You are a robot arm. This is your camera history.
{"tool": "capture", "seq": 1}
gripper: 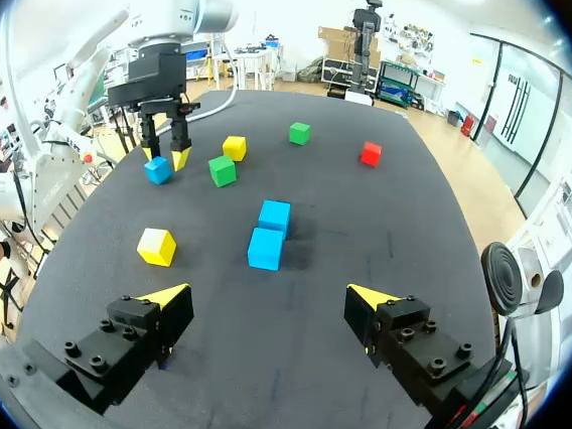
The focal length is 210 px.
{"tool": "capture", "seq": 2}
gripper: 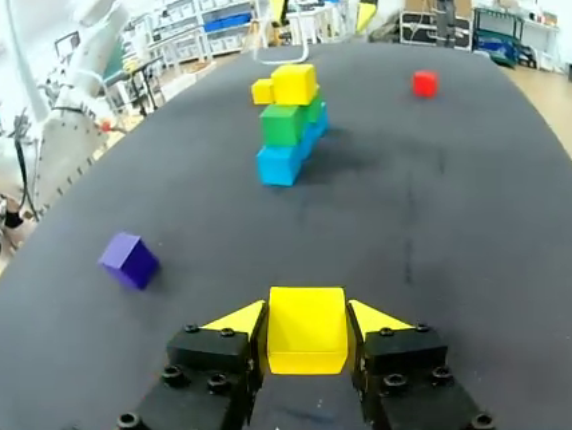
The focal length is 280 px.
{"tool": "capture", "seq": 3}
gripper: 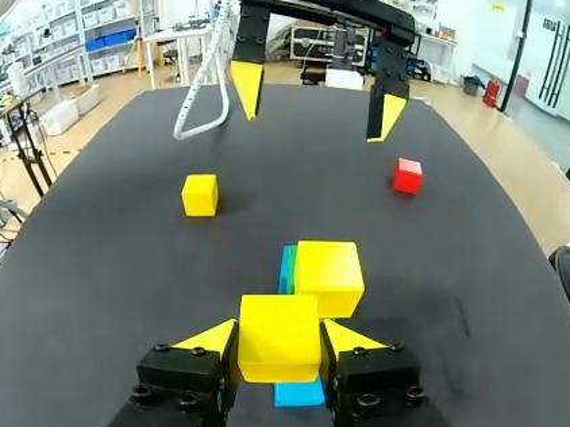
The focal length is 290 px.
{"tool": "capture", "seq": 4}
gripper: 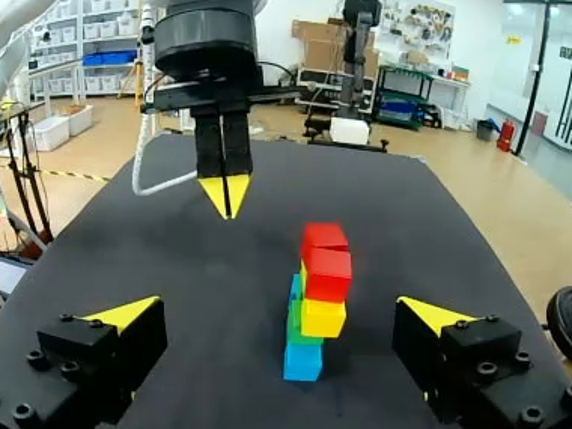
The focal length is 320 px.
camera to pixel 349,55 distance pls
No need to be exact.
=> 2.32 m.
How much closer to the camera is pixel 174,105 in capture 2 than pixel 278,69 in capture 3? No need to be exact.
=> 2.84 m.
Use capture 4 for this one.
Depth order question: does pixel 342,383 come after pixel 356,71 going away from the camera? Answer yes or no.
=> No.
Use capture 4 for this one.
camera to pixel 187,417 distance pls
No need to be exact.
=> 0.22 m.
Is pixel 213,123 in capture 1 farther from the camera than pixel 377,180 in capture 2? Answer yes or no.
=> Yes.
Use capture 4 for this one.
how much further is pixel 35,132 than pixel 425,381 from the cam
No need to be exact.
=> 2.18 m.
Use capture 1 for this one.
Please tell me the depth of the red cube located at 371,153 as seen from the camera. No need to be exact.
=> 0.34 m.
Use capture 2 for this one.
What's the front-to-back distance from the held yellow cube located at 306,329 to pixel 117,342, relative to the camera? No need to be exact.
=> 0.07 m.
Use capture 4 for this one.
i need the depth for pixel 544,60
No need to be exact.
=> 2.81 m.
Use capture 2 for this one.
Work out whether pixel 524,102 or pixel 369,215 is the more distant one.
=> Pixel 524,102.
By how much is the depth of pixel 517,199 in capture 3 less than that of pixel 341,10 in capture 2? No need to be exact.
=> 1.36 m.
